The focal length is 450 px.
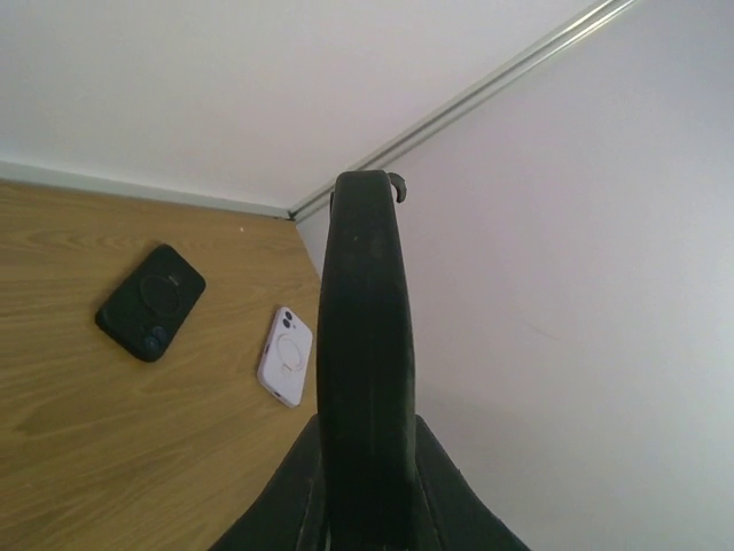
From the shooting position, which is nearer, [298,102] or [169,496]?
[169,496]

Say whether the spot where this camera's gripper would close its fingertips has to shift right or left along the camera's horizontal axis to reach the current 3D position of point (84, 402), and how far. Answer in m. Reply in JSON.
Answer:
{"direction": "left", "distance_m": 0.243}

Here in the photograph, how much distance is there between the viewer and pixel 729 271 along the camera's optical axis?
0.68m

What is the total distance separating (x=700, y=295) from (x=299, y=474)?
0.82 meters

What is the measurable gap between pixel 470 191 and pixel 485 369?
1.064 ft

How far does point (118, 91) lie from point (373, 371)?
463mm

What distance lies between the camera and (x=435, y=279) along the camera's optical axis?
0.85 m

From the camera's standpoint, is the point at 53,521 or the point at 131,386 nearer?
the point at 53,521

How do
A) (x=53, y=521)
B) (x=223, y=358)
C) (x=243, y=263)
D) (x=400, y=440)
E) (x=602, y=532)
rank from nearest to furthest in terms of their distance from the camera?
(x=400, y=440), (x=53, y=521), (x=223, y=358), (x=243, y=263), (x=602, y=532)

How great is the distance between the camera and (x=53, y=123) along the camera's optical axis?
418 millimetres

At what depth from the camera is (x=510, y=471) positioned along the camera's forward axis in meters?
0.81

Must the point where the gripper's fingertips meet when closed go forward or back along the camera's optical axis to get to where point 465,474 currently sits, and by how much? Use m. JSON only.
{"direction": "back", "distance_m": 0.029}

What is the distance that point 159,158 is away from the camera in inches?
21.66

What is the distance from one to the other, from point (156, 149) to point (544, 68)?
0.63 m

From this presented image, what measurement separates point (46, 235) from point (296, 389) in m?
0.35

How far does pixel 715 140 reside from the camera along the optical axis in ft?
2.21

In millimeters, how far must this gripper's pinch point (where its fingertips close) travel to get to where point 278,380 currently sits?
529

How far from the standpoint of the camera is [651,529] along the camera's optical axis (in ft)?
2.40

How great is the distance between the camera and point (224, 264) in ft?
2.09

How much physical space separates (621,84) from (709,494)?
2.174 ft

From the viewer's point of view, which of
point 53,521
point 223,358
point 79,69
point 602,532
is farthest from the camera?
point 602,532

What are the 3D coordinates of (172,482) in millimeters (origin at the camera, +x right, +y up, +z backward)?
(-181, -190, -418)

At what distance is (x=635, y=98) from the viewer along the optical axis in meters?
0.71

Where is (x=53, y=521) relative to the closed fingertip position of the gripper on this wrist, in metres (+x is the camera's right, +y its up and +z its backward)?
(-0.229, -0.143, -0.231)

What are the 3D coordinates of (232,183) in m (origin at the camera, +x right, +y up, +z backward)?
(-0.206, 0.150, -0.696)

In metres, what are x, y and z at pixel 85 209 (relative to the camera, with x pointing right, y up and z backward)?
(-0.301, 0.076, -0.480)

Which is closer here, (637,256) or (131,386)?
(131,386)
